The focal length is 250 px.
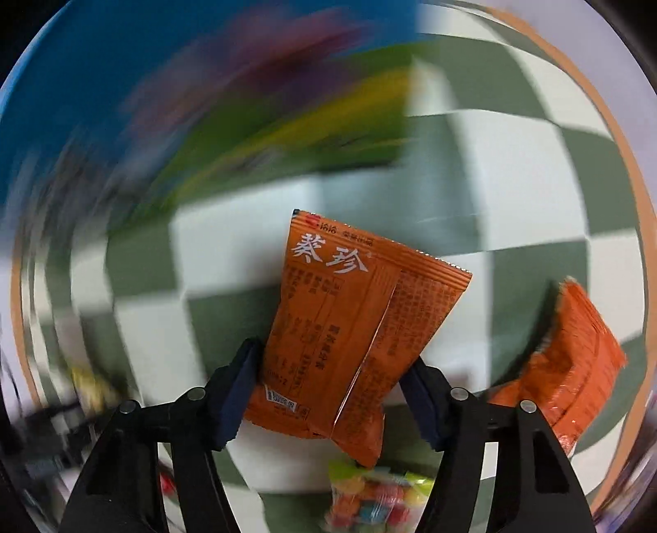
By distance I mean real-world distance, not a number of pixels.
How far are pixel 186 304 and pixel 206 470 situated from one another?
88 millimetres

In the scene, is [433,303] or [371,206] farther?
[371,206]

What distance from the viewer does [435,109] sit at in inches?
3.68

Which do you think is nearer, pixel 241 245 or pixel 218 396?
pixel 218 396

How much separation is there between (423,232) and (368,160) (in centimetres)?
3.8

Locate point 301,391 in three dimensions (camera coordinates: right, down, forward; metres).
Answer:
(-0.010, 0.047, 0.094)

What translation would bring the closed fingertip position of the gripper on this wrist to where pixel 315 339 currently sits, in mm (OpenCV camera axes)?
(-5, -14, -41)

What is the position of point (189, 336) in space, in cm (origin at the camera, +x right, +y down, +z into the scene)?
(-7.1, 3.2, 11.4)

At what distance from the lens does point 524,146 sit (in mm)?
88

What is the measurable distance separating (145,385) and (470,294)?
19.4 centimetres

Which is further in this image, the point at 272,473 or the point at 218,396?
the point at 272,473

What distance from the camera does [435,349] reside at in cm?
10.3

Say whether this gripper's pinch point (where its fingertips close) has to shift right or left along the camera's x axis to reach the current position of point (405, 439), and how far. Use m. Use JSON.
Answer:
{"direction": "right", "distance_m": 0.040}

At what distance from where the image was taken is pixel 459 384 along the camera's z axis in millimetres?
102

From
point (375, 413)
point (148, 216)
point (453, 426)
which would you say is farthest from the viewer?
point (148, 216)

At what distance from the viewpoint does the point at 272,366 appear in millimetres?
96

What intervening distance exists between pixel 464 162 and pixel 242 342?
0.13 meters

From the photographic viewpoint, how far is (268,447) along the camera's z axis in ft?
0.38

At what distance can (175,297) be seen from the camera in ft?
0.37

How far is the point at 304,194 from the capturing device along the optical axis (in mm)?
102

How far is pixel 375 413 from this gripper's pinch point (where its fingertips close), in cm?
4.8

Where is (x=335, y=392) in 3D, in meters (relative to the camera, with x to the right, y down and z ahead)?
(0.003, 0.045, 0.090)

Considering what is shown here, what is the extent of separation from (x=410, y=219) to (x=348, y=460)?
0.13 metres

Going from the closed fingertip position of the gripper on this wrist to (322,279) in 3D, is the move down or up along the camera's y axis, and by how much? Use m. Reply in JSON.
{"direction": "up", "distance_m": 0.035}

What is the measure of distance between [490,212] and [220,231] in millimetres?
124

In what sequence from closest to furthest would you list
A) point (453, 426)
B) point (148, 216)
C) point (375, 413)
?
point (453, 426), point (375, 413), point (148, 216)

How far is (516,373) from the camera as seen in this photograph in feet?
0.32
